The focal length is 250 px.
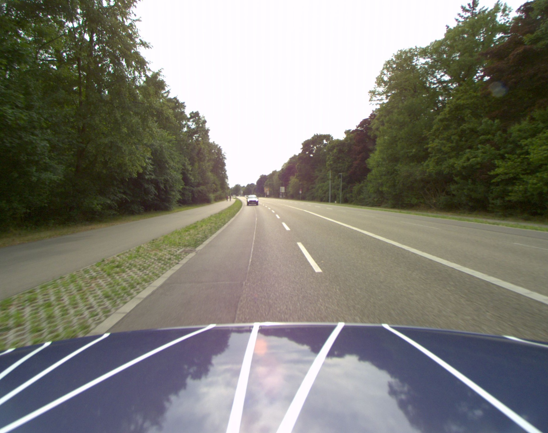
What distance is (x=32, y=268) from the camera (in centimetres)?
555

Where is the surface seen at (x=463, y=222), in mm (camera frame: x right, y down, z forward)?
(9673, 225, 13585)

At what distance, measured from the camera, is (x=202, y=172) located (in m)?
42.7

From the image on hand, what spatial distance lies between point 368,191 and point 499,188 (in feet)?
63.3

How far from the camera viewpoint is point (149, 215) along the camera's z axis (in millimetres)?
19633

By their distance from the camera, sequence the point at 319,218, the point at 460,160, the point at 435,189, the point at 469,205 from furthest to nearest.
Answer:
the point at 435,189 > the point at 469,205 > the point at 460,160 > the point at 319,218

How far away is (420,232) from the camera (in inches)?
411

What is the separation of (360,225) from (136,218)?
1499 cm

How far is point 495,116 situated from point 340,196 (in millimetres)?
29388

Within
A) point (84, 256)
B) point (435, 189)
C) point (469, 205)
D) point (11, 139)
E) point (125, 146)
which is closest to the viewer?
point (84, 256)

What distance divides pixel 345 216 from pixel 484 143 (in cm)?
1247

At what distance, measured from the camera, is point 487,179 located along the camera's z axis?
1677 centimetres

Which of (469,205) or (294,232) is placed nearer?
(294,232)

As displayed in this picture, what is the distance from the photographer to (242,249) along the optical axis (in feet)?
25.8

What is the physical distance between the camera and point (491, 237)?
9.00m

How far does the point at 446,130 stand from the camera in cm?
2062

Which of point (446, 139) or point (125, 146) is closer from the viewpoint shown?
point (125, 146)

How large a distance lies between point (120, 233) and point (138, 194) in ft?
28.6

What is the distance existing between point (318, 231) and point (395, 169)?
2125 cm

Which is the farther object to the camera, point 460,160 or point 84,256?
point 460,160

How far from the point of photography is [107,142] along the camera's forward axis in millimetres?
11845

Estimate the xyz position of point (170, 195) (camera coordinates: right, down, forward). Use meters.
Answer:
(-10.64, -2.16, 24.77)

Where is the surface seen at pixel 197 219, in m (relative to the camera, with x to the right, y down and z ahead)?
(-5.48, 0.15, 17.58)
